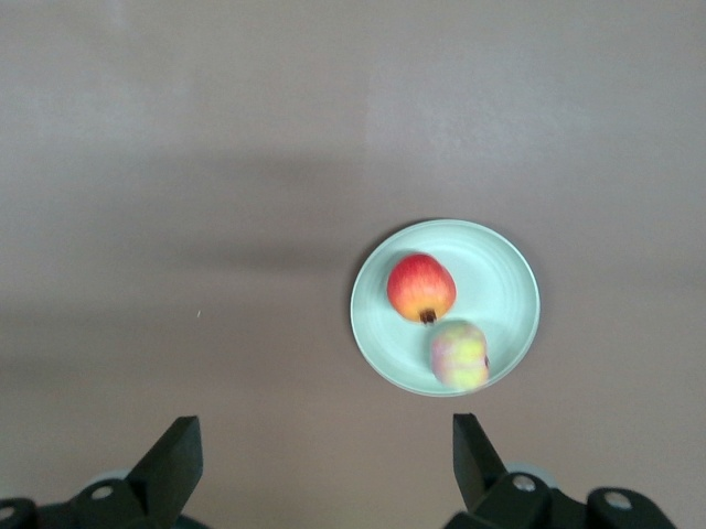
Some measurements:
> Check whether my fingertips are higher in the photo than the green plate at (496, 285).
no
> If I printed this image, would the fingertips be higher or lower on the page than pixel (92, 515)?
higher
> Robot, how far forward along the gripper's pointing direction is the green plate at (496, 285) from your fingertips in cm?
35.1 centimeters
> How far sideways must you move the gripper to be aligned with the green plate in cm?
right 18.4 centimeters
